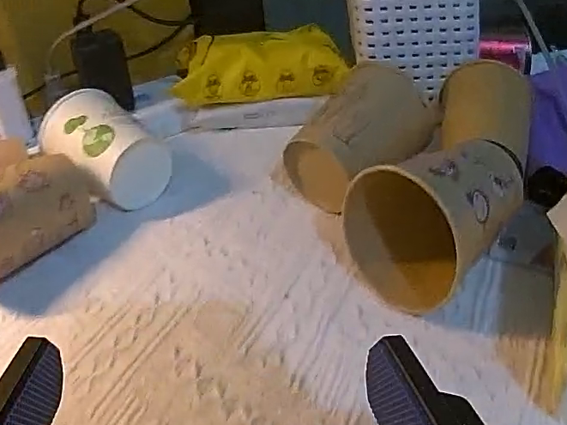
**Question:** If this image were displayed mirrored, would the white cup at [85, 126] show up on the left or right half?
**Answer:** right

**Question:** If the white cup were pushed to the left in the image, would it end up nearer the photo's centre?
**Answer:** no

